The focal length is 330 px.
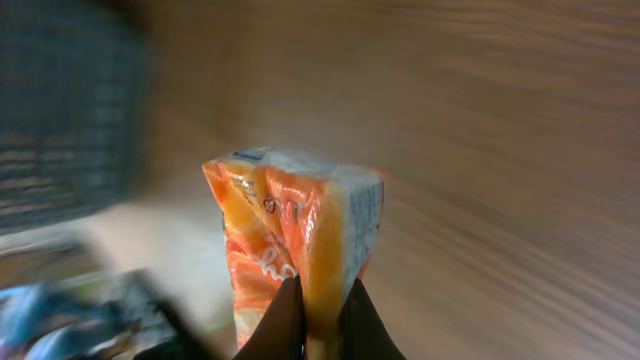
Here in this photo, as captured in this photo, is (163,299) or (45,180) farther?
(163,299)

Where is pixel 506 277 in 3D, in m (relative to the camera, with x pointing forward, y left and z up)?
(0.240, -0.141, -0.073)

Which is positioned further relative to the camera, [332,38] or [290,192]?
[332,38]

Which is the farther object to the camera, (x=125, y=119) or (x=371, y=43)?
(x=125, y=119)

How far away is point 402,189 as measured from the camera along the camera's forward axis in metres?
0.286

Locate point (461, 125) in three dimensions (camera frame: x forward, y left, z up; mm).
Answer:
(254, -113, 42)

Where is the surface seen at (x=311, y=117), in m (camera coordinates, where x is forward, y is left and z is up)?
(0.344, 0.006, 0.065)

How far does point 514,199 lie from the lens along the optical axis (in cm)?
23.4

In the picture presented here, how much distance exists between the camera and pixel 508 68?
9.15 inches

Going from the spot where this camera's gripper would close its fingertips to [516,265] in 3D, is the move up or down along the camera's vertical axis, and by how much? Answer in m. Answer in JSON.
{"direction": "down", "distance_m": 0.028}

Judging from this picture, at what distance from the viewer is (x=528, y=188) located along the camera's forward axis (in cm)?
22.9

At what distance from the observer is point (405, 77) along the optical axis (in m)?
0.280

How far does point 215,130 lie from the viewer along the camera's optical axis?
448 millimetres

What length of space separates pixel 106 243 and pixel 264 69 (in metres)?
0.586

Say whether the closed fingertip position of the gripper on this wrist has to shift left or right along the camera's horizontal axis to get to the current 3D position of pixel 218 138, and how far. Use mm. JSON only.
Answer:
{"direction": "left", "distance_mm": 135}

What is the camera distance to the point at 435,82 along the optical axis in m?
0.265

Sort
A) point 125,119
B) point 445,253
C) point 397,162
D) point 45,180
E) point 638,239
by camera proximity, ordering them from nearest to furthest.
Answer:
point 638,239
point 445,253
point 397,162
point 45,180
point 125,119

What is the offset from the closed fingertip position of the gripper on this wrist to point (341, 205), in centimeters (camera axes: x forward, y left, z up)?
(-1.6, -0.6, 2.8)

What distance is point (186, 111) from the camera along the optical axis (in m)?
0.489

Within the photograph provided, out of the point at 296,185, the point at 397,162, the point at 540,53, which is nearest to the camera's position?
the point at 296,185

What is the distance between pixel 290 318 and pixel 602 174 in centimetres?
23.3

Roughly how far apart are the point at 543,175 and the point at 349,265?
207 mm

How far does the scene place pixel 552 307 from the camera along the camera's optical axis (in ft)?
0.733

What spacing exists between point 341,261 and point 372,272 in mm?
244

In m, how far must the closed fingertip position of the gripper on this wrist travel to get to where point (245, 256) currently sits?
0.032

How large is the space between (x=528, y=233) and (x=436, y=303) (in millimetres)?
93

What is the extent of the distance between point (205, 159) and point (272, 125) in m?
0.142
